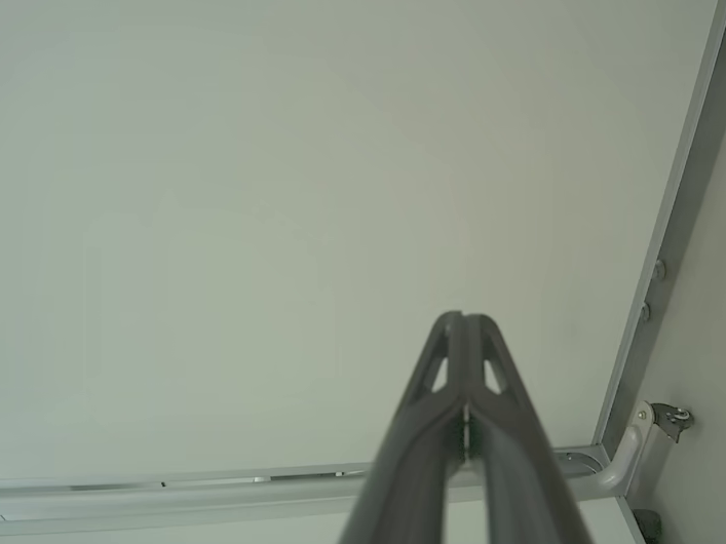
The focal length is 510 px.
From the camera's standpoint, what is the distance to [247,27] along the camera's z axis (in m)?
0.624

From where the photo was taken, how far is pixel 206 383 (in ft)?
2.894

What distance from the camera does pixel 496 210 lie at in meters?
0.717

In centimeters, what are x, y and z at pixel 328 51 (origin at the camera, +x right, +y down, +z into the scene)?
(-4.0, -26.8, 63.1)

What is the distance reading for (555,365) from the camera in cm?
86.3

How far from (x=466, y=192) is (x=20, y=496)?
0.924 metres

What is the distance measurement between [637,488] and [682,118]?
0.699 metres

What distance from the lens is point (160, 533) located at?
862 millimetres

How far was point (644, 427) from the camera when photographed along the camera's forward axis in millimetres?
764

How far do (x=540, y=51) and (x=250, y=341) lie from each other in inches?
23.69

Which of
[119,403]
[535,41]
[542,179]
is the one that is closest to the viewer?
[535,41]

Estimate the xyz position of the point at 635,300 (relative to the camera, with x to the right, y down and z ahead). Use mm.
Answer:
(457, 47, 785)

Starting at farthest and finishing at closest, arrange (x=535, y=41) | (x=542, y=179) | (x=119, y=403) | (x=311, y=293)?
(x=119, y=403), (x=311, y=293), (x=542, y=179), (x=535, y=41)

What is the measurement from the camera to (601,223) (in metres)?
0.718

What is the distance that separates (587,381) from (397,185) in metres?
0.520

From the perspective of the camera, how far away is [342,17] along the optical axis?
0.612 meters

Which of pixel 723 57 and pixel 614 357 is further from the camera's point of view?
pixel 614 357

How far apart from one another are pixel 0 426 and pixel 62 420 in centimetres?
10.4

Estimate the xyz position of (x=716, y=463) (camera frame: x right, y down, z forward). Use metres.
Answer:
(0.528, 0.289, 0.669)

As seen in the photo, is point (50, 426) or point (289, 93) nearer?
point (289, 93)

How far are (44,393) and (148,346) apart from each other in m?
0.207

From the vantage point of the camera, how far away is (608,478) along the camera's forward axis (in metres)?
0.823

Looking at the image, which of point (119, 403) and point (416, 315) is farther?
point (119, 403)
